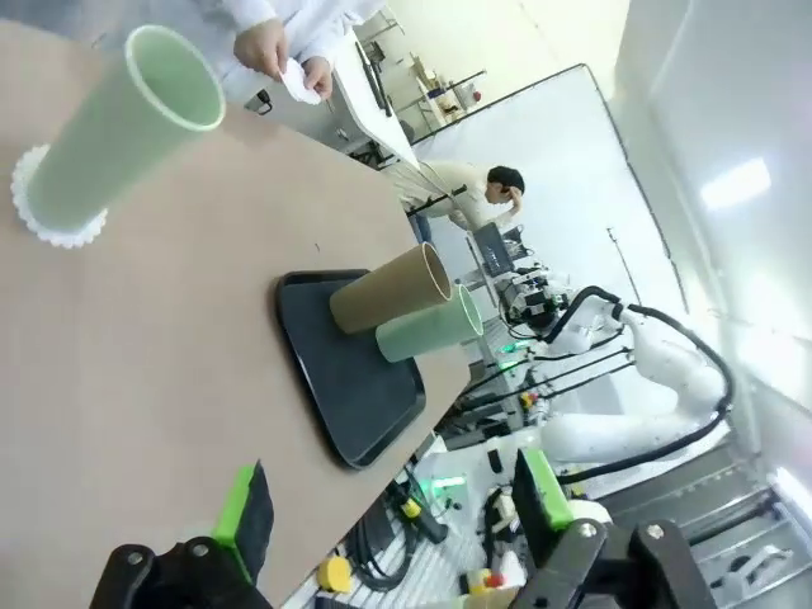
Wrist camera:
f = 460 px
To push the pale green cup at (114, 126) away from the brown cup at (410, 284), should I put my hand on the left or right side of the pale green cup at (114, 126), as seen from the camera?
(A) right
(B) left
(A)

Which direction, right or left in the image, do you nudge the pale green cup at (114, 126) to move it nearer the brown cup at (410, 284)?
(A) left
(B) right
(B)

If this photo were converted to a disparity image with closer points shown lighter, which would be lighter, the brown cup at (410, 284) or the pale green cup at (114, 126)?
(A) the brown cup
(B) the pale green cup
(B)

